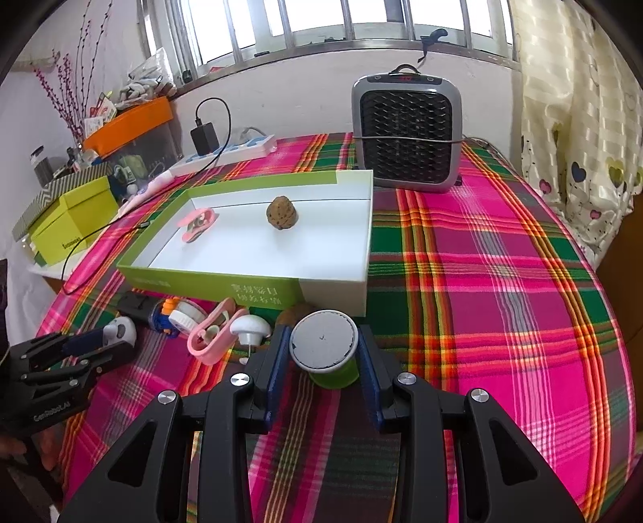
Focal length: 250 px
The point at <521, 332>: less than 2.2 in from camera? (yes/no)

No.

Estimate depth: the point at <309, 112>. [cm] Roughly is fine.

Somewhere near 50 cm.

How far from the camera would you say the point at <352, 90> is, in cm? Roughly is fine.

The point at <352, 90> sits about 21 cm away.

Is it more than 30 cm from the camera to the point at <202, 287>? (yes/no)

No.

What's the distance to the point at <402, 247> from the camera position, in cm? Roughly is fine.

It's roughly 19 cm from the lens.

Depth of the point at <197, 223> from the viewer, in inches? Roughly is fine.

The camera is 10 in from the point at <197, 223>.

